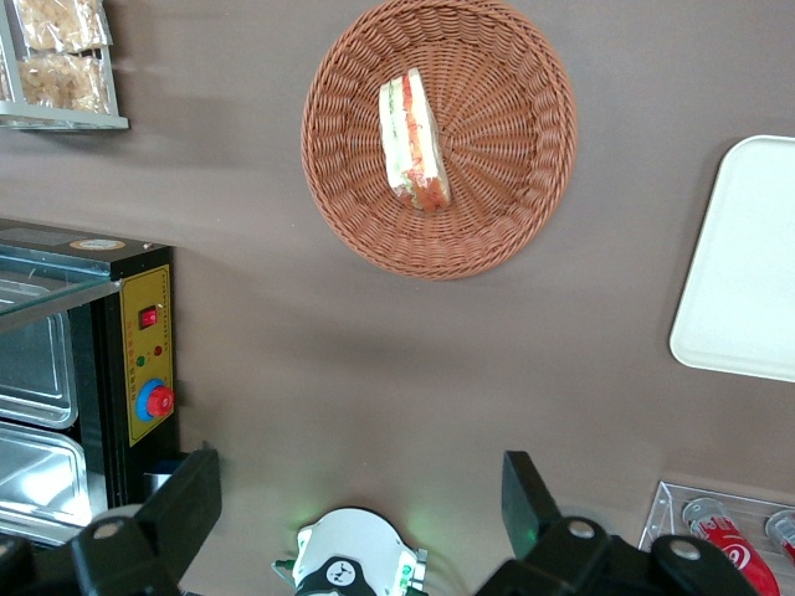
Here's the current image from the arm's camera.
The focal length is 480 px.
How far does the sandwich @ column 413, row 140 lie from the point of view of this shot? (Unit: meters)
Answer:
0.468 m
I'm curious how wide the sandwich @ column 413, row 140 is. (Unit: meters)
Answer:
0.056 m
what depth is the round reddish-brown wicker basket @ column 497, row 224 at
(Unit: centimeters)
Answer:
55.5 cm
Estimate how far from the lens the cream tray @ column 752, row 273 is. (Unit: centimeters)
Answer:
54.1 cm
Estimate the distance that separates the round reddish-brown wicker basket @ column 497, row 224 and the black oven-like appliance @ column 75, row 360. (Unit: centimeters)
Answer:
53.5 cm
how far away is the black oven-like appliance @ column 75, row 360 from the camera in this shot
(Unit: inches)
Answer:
23.0 in
